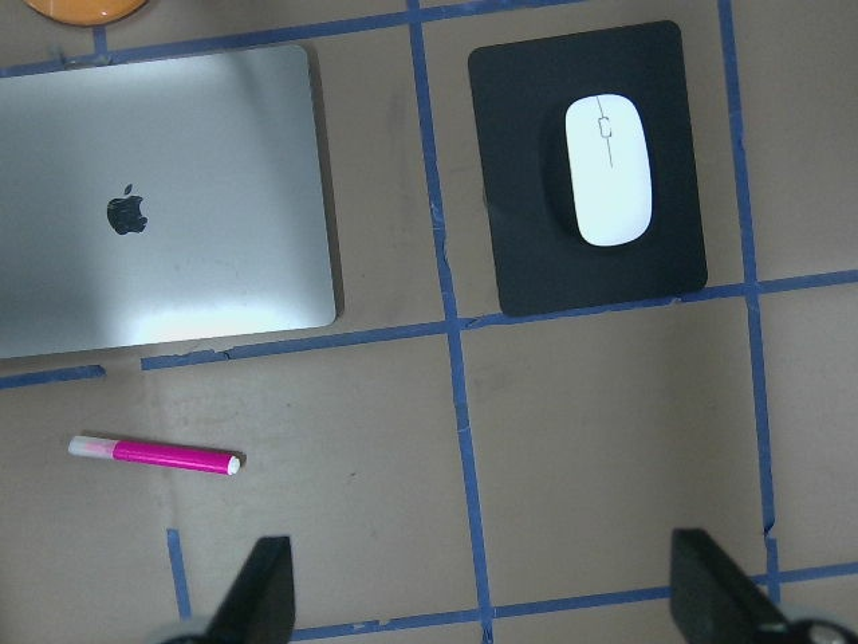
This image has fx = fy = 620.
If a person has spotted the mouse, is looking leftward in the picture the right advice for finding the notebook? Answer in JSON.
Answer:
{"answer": "yes"}
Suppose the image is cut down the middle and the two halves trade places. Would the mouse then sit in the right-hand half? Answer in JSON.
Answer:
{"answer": "no"}
